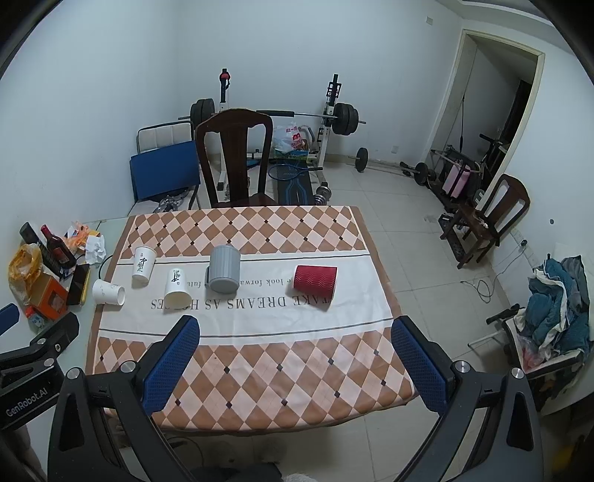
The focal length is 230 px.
How far from the point at (455, 376) is the point at (385, 202) in feet? Format: JSON -> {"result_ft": 7.9}
How far from the point at (428, 196) is the point at (338, 430) in feet? Format: JSON -> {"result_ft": 8.9}
How far from the point at (293, 109) is the point at (456, 337) in feet? Format: JSON -> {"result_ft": 8.4}
Let me know the depth of the point at (338, 430). Use feet. Format: JSON -> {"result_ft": 2.9}
Tell me how much more distant the point at (385, 202) is than the point at (456, 337). Use feet. Format: JSON -> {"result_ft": 3.0}
